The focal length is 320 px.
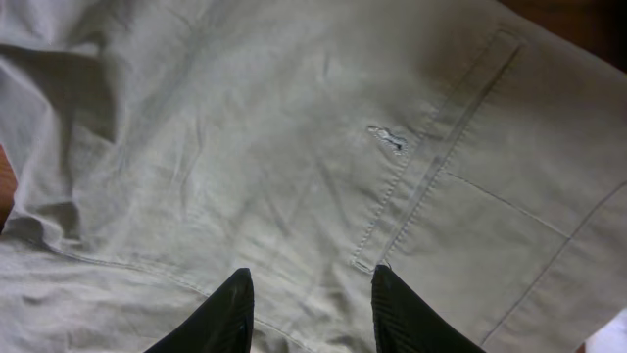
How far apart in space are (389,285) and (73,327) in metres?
0.311

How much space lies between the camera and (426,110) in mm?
166

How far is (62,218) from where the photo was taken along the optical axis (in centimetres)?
25.2

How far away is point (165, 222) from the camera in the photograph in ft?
0.738

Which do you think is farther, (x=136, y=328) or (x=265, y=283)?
(x=136, y=328)

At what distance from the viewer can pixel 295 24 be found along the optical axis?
177 mm

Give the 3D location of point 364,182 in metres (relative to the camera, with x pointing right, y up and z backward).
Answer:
(0.031, -0.004, -0.181)

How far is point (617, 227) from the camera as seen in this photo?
152 mm

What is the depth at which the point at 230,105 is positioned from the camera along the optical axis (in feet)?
0.643

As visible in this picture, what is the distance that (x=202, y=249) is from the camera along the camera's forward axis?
220 millimetres

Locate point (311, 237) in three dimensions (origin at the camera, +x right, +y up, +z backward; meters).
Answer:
(0.000, -0.038, -0.196)

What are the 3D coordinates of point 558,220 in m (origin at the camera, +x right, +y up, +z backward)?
(0.124, -0.023, -0.158)

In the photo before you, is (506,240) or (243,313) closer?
(243,313)

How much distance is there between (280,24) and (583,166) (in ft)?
0.562

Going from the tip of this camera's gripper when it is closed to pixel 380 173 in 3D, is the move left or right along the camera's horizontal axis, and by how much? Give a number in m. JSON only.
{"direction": "right", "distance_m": 0.039}

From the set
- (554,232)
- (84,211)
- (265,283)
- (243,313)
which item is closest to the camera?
(243,313)

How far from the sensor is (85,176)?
0.780 feet

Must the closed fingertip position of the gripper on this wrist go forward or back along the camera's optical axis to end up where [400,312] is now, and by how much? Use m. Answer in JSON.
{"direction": "back", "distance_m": 0.027}

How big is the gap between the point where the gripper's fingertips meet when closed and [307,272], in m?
0.109

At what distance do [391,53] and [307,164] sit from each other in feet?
0.249

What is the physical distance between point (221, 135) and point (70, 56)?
13.0 cm

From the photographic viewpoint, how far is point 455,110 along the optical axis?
162 mm

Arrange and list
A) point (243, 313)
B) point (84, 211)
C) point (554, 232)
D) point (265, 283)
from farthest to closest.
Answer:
1. point (84, 211)
2. point (265, 283)
3. point (554, 232)
4. point (243, 313)

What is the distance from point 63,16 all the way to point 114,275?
19.0 centimetres

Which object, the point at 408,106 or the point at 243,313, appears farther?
the point at 408,106

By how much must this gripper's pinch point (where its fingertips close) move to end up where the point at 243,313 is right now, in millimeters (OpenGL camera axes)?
(-18, -2, 10)

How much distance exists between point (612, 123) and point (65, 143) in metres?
0.337
